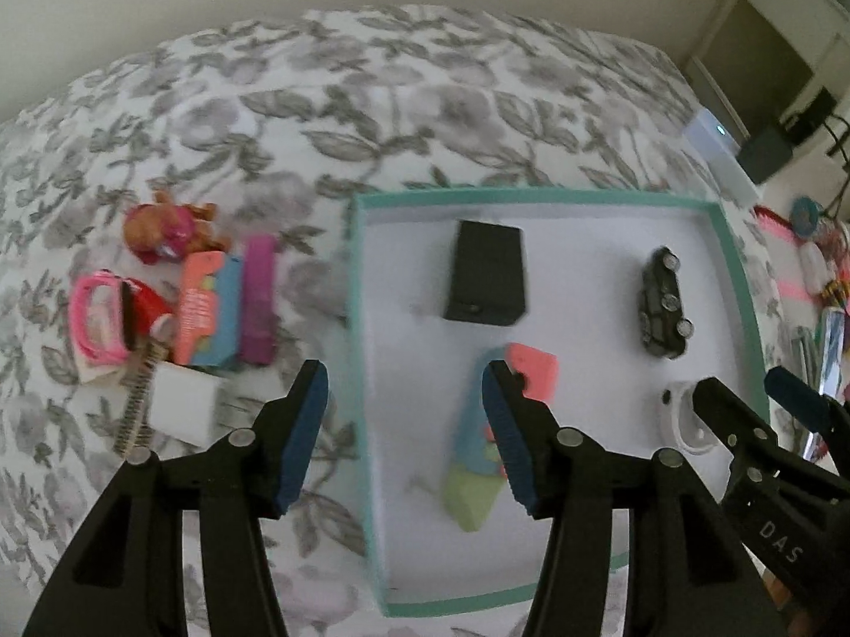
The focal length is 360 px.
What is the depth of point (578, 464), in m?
0.063
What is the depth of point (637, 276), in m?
0.215
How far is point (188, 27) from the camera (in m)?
0.338
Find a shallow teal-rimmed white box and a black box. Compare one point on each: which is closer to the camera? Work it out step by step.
Shallow teal-rimmed white box: pixel (464, 197), depth ~ 20.7 cm
Black box: pixel (487, 282), depth ~ 18.3 cm
Comparison: 18.3 < 20.7
Closer: black box
